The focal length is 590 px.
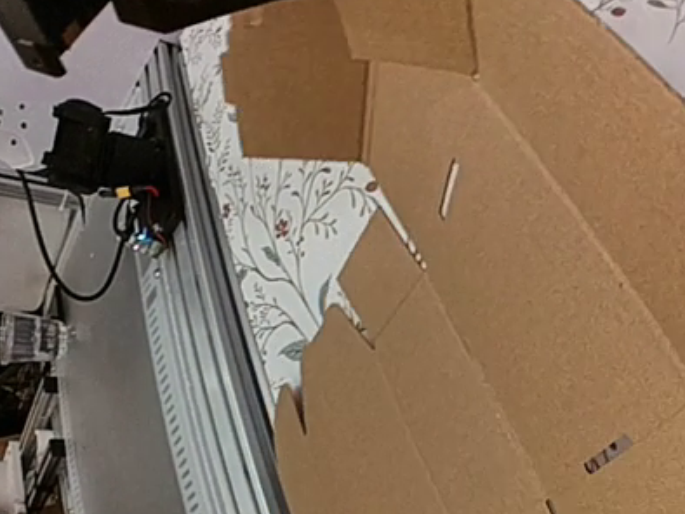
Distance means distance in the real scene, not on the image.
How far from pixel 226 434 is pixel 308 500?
11.6 cm

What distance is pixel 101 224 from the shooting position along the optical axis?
79.4cm

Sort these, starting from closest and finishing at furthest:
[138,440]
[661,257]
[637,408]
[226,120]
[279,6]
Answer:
[661,257], [637,408], [279,6], [226,120], [138,440]

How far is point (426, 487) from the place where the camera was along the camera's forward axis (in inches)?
10.68

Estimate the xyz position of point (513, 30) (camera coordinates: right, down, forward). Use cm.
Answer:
(3.9, -5.3, 12.7)

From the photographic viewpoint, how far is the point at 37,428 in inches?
36.64

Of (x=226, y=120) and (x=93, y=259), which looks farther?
(x=93, y=259)

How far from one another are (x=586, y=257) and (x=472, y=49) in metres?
0.064

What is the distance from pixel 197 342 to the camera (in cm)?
51.4

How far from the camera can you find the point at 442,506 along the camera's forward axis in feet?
0.853

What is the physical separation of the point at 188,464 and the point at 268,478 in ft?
0.391

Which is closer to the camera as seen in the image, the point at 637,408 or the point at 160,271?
the point at 637,408

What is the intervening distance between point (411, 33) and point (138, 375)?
0.548 metres

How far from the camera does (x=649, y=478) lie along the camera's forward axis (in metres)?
0.142

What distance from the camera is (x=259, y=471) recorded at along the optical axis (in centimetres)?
41.9

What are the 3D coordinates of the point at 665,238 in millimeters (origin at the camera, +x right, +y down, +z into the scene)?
(66, -5, 109)

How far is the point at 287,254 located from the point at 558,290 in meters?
0.281

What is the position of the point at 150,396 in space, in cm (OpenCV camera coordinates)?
(-19.9, 14.1, 57.8)

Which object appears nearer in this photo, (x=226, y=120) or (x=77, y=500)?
(x=226, y=120)

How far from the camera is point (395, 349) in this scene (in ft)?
0.960

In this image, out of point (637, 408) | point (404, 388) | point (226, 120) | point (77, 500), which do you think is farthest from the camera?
point (77, 500)

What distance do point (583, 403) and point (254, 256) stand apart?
33.2 cm

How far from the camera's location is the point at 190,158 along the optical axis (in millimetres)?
584
